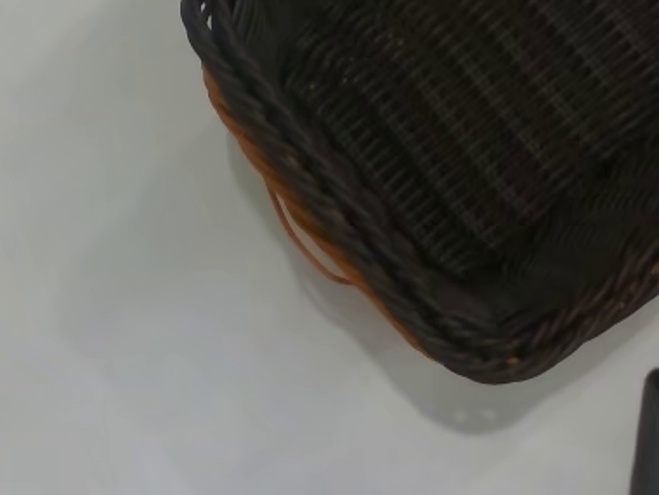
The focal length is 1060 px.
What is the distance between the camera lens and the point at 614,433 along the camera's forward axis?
503mm

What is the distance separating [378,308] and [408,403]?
4.8 centimetres

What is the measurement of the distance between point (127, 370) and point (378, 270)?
0.620ft

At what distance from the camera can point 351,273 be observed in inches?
16.20

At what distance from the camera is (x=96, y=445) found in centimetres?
51.8

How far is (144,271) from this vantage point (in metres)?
0.54

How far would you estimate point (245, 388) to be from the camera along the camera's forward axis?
52.0 centimetres

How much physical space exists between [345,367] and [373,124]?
119mm

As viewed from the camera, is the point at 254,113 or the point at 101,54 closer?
the point at 254,113

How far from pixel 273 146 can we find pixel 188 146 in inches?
6.15

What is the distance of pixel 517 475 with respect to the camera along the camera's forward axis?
501mm

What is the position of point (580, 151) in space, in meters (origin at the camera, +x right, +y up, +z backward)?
(0.119, 0.046, -0.506)

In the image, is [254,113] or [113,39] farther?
[113,39]

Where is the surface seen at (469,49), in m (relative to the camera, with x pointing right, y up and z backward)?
(0.069, 0.098, -0.521)

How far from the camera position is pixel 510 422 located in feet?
1.66

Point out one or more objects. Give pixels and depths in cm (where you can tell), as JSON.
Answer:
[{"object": "brown basket", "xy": [304, 233]}, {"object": "black basket", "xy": [562, 59], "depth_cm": 51.8}]

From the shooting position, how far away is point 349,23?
1.722 ft
